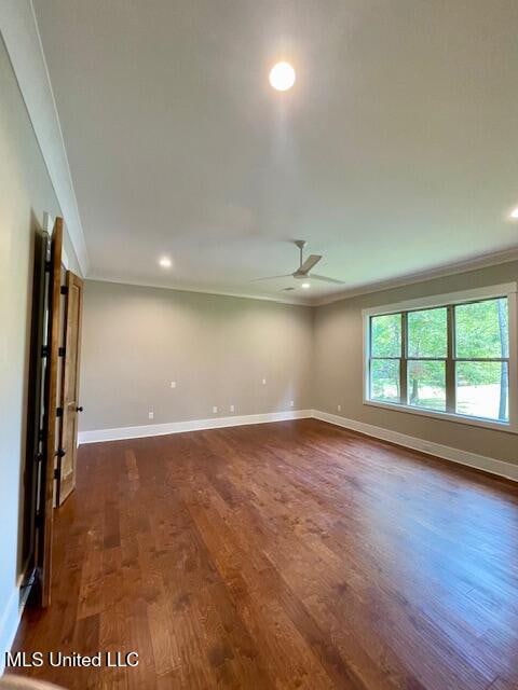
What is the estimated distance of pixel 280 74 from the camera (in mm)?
1412

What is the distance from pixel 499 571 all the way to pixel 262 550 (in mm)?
1660

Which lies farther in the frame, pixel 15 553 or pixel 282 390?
pixel 282 390

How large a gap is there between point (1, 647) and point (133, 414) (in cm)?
401

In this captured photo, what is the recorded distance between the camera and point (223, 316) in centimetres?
617

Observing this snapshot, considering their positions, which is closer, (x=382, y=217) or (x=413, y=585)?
(x=413, y=585)

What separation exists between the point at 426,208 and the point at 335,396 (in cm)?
453

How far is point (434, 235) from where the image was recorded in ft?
10.9

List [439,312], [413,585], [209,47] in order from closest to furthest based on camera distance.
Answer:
[209,47], [413,585], [439,312]

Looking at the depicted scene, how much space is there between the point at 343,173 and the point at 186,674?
3106 millimetres

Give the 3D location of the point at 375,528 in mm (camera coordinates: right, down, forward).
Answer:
(1013, 1606, 2557)

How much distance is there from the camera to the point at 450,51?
1312mm

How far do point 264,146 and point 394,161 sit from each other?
3.02 feet

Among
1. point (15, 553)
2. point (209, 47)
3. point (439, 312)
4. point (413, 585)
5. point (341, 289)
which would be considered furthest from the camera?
point (341, 289)

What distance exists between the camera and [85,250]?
396cm

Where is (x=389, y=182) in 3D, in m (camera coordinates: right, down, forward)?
(1.03, -1.29, 2.32)

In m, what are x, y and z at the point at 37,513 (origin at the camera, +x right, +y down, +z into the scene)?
(-1.44, 1.09, 1.90)

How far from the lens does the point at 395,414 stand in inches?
203

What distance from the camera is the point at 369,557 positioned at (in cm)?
218

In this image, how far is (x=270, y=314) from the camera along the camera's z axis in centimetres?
670

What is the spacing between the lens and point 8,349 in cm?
141

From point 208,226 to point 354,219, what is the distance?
1.53 meters

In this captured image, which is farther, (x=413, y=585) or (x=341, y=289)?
(x=341, y=289)
